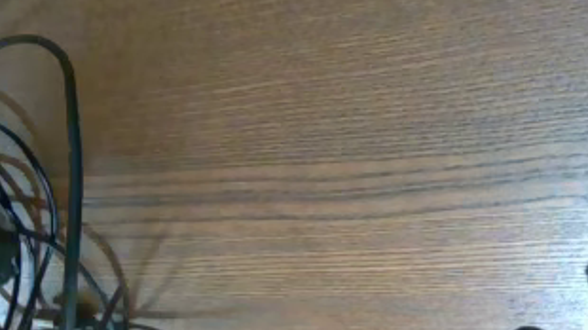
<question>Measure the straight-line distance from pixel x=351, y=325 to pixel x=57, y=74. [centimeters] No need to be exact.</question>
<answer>I'd say 19 cm.</answer>
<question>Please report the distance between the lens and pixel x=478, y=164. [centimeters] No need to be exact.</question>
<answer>That's 27 cm.</answer>
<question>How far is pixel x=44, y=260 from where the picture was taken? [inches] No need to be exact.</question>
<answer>Roughly 13 in.</answer>
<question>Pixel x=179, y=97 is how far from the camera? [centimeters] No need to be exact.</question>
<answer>About 28 cm.</answer>
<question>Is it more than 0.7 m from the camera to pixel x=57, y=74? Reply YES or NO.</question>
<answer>NO</answer>
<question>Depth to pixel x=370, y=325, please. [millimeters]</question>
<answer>Maybe 314 mm.</answer>
